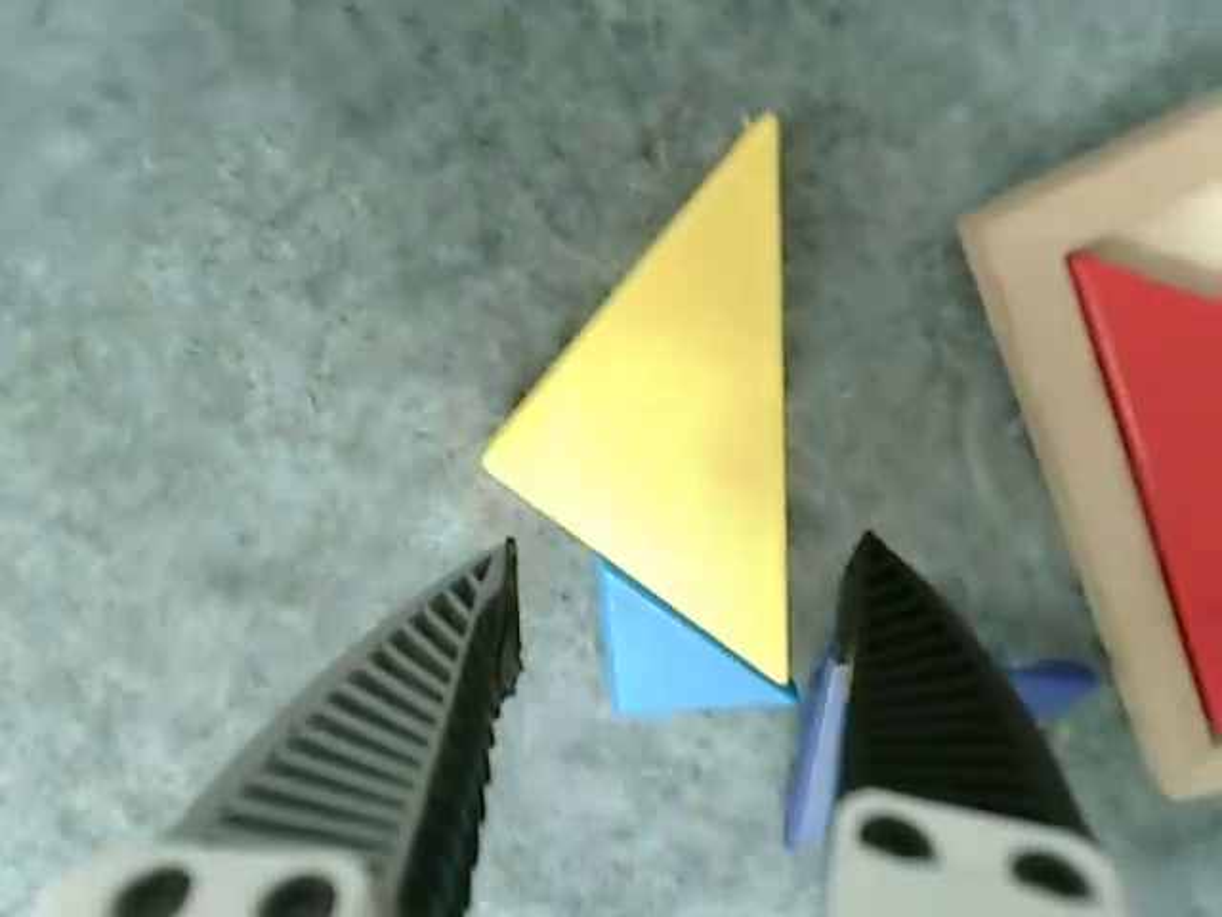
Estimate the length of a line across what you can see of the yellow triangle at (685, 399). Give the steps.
Physical size ≈ 4.4 cm
Opposite edges: (524, 402), (782, 398)
Apparent size = sqrt((782 - 524)^2 + (402 - 398)^2) = 258 px
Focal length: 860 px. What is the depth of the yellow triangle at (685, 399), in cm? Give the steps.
Distance = focal length * physical size / apparent size = 860 * 4.4 / 258 = 14.7 cm
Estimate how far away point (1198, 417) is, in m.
0.141
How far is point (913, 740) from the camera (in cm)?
8.8
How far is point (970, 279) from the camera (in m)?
0.150
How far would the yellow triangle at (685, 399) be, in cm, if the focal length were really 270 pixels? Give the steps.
Distance = focal length * physical size / apparent size = 270 * 4.4 / 258 = 4.6 cm
